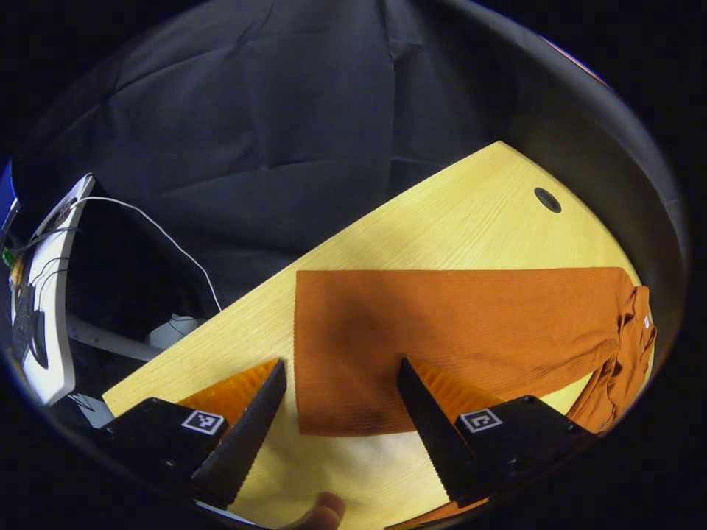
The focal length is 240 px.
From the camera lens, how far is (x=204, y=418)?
57 mm

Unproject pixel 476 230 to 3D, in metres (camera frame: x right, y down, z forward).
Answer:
(0.111, -0.036, 0.191)

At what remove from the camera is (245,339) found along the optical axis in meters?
0.136

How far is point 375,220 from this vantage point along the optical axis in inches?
7.48

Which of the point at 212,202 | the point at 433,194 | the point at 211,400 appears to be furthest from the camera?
the point at 212,202

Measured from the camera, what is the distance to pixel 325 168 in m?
0.467

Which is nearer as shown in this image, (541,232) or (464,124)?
(541,232)

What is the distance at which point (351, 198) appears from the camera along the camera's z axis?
55.1 cm

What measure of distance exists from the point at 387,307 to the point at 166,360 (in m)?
0.172

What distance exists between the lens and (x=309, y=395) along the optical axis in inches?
4.65

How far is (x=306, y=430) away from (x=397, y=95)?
0.539 metres

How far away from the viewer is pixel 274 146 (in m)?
0.391

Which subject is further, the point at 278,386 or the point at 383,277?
the point at 383,277

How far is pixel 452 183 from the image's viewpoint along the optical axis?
0.752 feet

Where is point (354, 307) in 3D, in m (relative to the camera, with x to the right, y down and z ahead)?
(0.001, 0.031, 0.151)

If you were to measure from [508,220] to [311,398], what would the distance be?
9.85 inches

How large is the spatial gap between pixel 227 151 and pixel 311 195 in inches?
8.94
